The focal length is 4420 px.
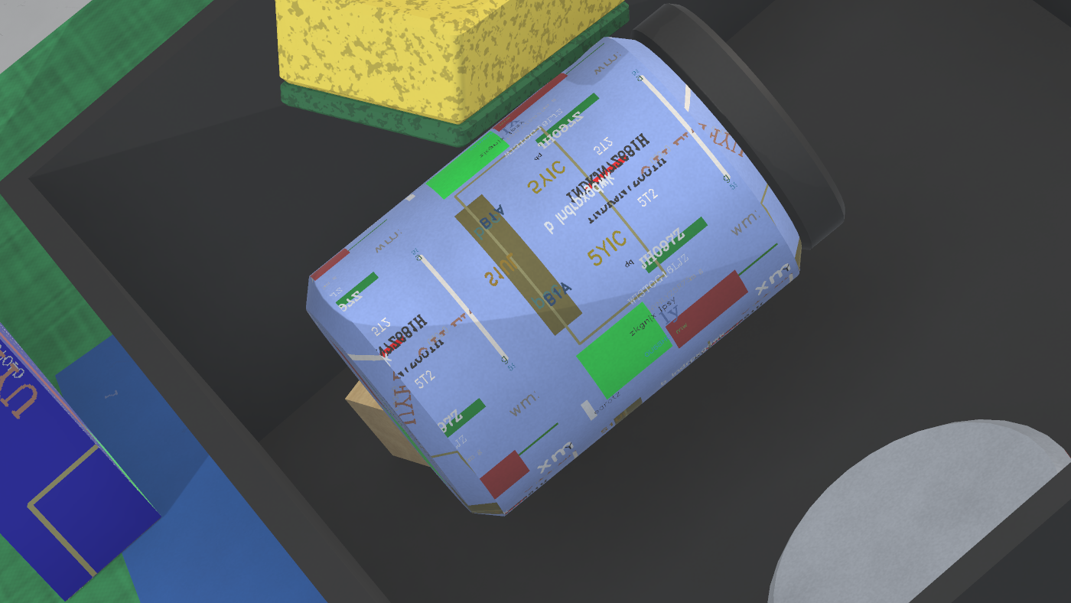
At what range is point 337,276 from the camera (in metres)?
1.137

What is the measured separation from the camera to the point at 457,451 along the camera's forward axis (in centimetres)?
112.2

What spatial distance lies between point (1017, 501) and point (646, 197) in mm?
137

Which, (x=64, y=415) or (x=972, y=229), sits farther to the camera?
(x=64, y=415)

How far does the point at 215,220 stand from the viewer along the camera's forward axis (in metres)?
1.240

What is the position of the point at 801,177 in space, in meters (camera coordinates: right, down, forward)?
(0.068, -0.032, 1.134)

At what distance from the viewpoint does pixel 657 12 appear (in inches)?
45.56

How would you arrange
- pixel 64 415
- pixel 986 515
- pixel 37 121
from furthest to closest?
pixel 37 121, pixel 64 415, pixel 986 515

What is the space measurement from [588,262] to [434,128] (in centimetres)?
5.2

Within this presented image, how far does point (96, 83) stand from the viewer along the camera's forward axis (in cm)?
146.0

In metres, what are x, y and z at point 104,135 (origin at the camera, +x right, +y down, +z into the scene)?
(-0.118, -0.045, 1.213)

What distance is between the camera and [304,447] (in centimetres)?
126.5

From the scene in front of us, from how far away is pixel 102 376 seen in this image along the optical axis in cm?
134.6

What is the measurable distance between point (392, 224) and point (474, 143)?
0.108ft

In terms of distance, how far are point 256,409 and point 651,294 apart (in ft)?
0.609

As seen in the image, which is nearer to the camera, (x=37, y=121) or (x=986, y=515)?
(x=986, y=515)

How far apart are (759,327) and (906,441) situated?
122 millimetres

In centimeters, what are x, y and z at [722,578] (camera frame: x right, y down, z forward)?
(4.8, 7.1, 113.6)

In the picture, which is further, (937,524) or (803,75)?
(803,75)

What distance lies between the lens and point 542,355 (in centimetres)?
112.1

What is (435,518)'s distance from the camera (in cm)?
121.2

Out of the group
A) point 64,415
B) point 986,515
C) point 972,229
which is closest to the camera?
point 986,515

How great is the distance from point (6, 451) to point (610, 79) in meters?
0.226
